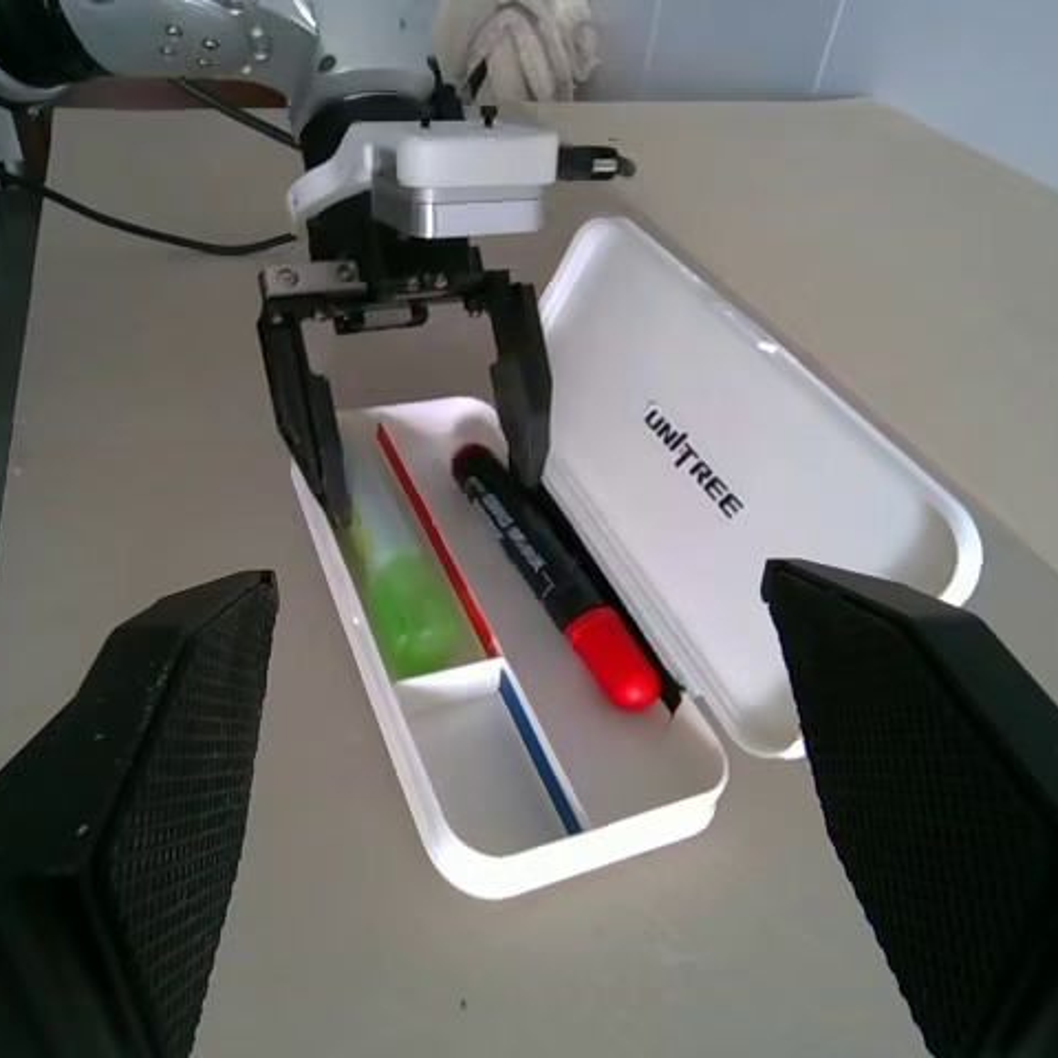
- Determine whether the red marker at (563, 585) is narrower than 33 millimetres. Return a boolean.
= True
